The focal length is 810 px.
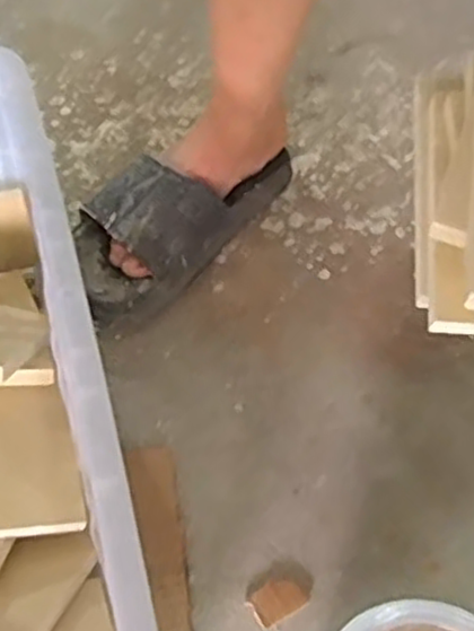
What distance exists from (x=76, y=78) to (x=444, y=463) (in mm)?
530

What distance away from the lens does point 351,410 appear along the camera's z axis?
0.590 meters

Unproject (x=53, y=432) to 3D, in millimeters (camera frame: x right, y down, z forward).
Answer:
(-108, 69, 466)

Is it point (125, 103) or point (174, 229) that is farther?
point (125, 103)

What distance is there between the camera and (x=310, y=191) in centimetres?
73.1

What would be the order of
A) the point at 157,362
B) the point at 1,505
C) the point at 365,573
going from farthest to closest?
the point at 157,362, the point at 365,573, the point at 1,505

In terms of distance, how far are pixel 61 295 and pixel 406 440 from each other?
11.69 inches

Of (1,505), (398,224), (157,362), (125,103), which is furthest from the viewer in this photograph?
(125,103)

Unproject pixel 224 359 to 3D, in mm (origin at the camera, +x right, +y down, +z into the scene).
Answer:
(-10, 34, 617)

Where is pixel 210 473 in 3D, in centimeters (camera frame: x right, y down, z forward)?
(-1.9, 11.0, 55.5)

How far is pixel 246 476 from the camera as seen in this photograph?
1.823 feet

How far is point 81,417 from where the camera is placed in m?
0.351

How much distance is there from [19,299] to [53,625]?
10.55 inches

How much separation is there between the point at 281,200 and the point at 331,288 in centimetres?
10.6

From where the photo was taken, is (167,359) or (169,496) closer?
(169,496)

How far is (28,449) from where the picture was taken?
45.3 centimetres

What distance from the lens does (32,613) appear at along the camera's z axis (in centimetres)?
41.0

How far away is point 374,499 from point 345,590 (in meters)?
0.067

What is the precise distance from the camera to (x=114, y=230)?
63.0 cm

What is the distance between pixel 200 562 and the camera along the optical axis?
1.704 ft

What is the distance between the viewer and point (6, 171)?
1.906ft

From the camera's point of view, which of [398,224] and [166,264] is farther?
[398,224]

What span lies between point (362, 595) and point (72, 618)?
0.634 feet
